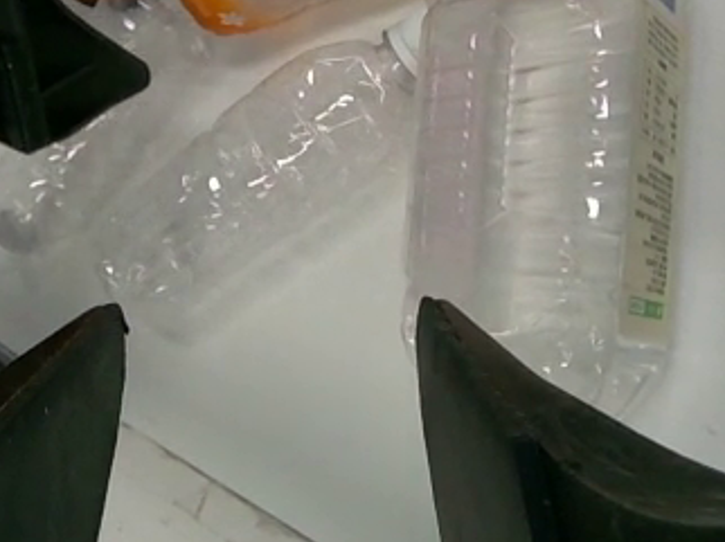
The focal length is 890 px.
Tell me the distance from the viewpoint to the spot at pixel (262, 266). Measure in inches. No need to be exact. ~18 in
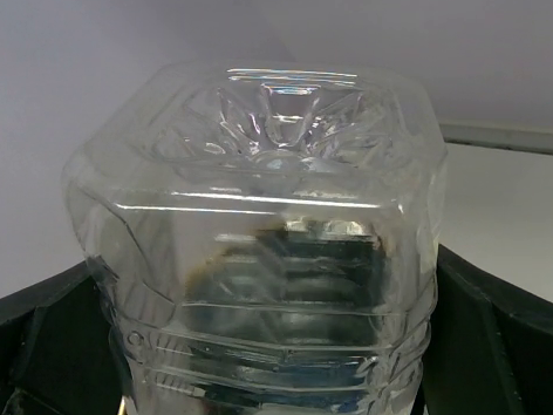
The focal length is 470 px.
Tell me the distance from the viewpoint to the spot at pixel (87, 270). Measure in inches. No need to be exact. ~4 in
